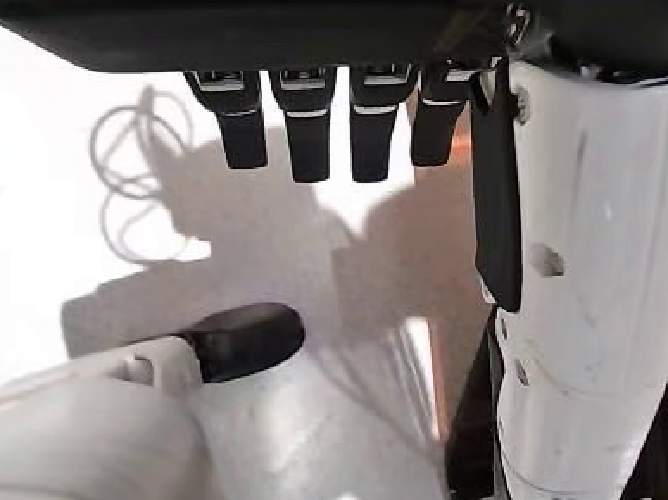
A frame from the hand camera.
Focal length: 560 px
estimated depth of the surface at (11, 130): 52 centimetres
depth at the surface at (121, 175): 54 centimetres
depth of the surface at (428, 393): 58 centimetres
the surface at (147, 314) camera range: 53 centimetres
the surface at (40, 92) depth (from camera): 53 centimetres
measured distance the surface at (11, 130) to the surface at (147, 314): 22 centimetres
lens-to-surface at (178, 199) distance: 54 centimetres
